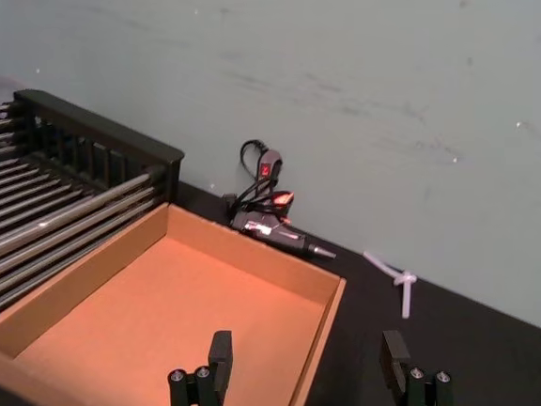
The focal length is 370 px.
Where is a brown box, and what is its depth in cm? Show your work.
Location: (88, 348)
Opposite edges: (45, 283), (306, 396)
Span in pixels = √((306 − 45)² + (396 − 283)²) = 284 px
Real span ≈ 20.1 cm
Depth = focal length × real span ÷ span in pixels = 370 × 20.1 ÷ 284 = 26.2 cm
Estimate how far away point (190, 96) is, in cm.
44.8
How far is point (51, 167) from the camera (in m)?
0.432
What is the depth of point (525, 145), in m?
0.348
